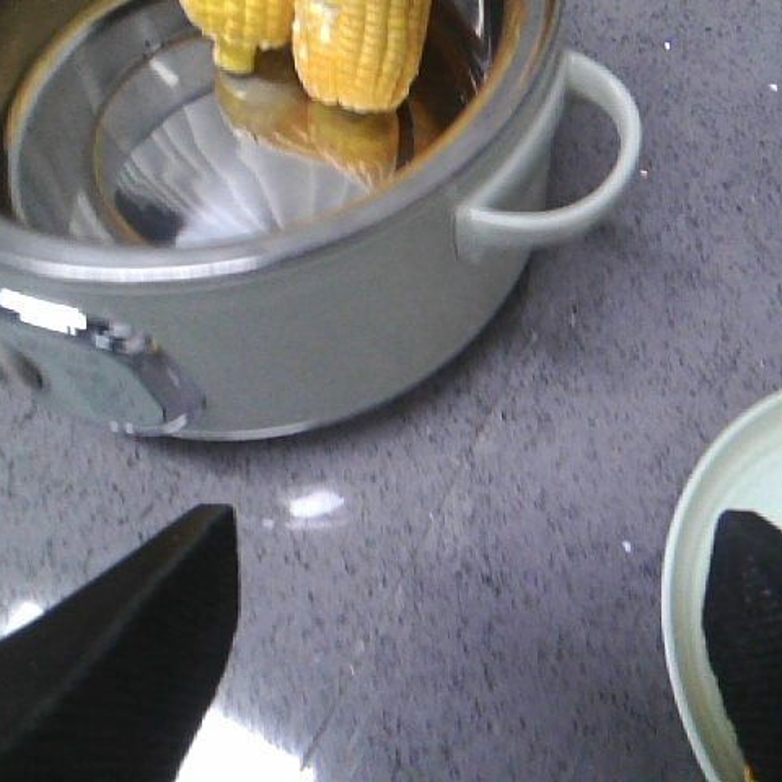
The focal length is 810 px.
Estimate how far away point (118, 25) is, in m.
0.34
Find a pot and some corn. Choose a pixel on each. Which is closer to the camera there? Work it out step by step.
Pot: at (152, 281), depth ≈ 21.1 cm
Corn: at (355, 48), depth ≈ 29.2 cm
Comparison: 21.1 < 29.2
Closer to the camera: pot
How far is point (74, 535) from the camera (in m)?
0.31
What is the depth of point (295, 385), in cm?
26.5
